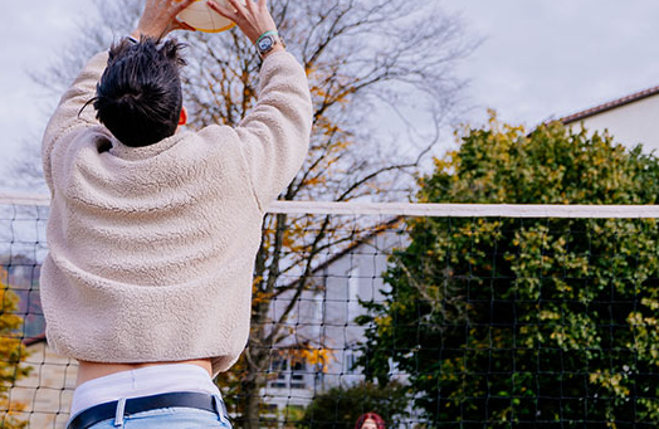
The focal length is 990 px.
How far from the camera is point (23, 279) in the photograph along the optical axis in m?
22.1

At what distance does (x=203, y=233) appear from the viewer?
1.91 m

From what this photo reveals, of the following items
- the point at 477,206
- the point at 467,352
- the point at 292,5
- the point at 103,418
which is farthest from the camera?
the point at 292,5

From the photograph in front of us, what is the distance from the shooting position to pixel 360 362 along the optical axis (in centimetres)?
1294

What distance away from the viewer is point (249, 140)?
202cm

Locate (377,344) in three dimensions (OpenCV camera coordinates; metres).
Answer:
(0.67, 1.78, 13.68)

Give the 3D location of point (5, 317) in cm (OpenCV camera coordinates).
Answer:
(-649, 207, 2044)

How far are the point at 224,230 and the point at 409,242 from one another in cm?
1320

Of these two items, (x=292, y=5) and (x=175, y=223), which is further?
(x=292, y=5)

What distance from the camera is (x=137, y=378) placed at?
1821mm

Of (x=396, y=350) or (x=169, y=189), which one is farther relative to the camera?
(x=396, y=350)

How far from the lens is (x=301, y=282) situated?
13.8m

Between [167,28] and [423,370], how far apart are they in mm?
10899

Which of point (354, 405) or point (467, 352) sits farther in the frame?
point (354, 405)

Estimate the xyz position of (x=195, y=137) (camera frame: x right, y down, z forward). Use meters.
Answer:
(-0.26, -0.15, 1.96)

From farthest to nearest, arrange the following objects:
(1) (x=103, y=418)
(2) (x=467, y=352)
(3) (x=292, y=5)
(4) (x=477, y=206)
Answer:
(3) (x=292, y=5), (2) (x=467, y=352), (4) (x=477, y=206), (1) (x=103, y=418)

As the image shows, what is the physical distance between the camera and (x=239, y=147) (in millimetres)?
1966

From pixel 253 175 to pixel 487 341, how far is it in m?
10.8

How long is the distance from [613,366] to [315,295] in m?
4.88

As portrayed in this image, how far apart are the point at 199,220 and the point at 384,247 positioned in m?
13.4

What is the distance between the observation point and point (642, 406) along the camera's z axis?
12098mm

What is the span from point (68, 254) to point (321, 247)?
11871mm

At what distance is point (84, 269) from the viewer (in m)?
1.89
